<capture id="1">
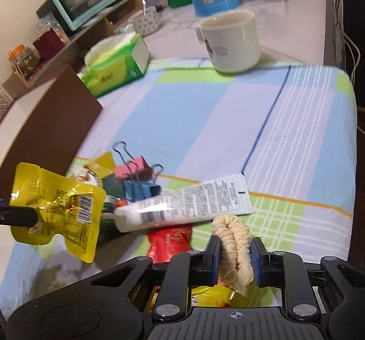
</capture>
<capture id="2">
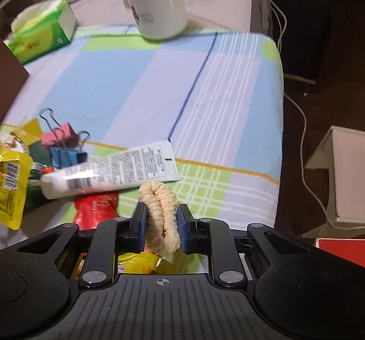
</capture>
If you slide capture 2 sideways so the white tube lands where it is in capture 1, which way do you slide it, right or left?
right
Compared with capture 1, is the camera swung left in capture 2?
no
